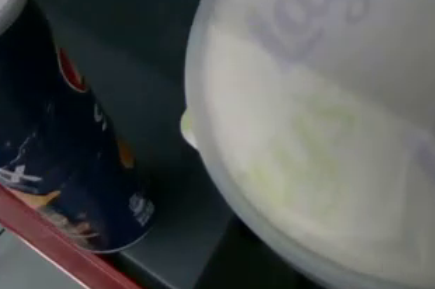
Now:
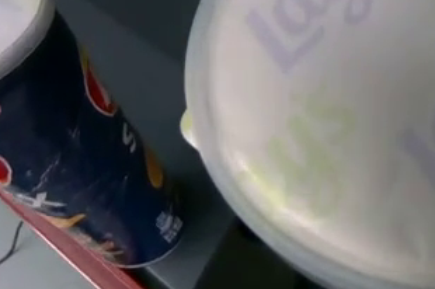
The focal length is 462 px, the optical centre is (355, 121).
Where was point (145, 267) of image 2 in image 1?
[120, 252]
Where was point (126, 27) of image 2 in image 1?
[92, 32]
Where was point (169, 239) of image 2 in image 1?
[142, 222]
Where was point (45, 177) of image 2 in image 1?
[23, 149]
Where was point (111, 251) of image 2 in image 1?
[85, 234]
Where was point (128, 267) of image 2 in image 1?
[103, 252]
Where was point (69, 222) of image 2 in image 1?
[44, 200]
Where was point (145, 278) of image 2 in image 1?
[123, 264]
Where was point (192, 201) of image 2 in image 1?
[164, 187]
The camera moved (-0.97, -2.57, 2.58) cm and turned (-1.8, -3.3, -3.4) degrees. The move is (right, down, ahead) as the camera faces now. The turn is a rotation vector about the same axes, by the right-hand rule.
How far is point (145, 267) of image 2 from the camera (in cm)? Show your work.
Match in image 1: (120, 252)
Lens distortion: small
Corrected for the turn = (120, 252) rotated by (1.8, 3.3, 3.4) degrees = (148, 220)
Shift in y = 220 - 267 = -47 px
Pixels from centre = 220 - 121 = 99 px
Depth = (focal length * move down - pixels from centre * move ahead) / shift = (462 * (-2.57) - 99 * 2.58) / (-47) = (-1187.34 - 255.42) / (-47) = -1442.76 / (-47) = 30.7 cm
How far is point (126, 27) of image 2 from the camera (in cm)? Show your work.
Match in image 1: (92, 32)
Lens distortion: small
Corrected for the turn = (92, 32) rotated by (1.8, 3.3, 3.4) degrees = (130, 5)
Shift in y = 5 - 27 = -22 px
Pixels from centre = 5 - 121 = -116 px
Depth = (focal length * move down - pixels from centre * move ahead) / shift = (462 * (-2.57) - (-116) * 2.58) / (-22) = (-1187.34 - (-299.28)) / (-22) = -888.06 / (-22) = 40.4 cm
